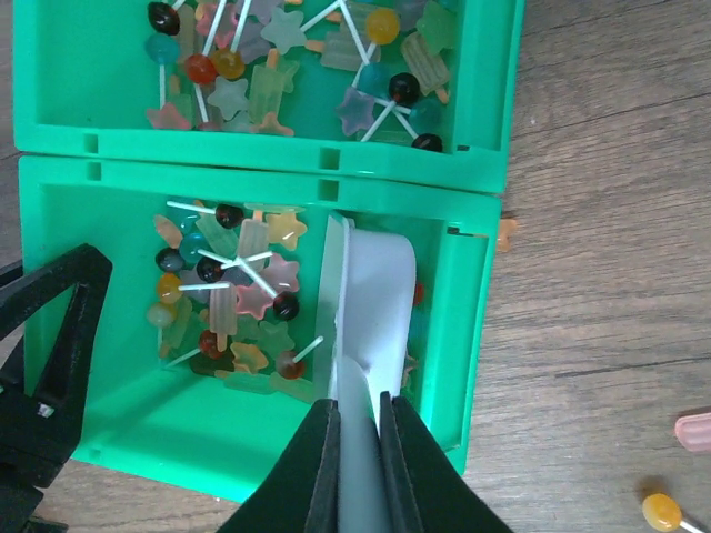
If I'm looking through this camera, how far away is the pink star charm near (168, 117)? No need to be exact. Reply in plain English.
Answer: It's about 21 cm away.
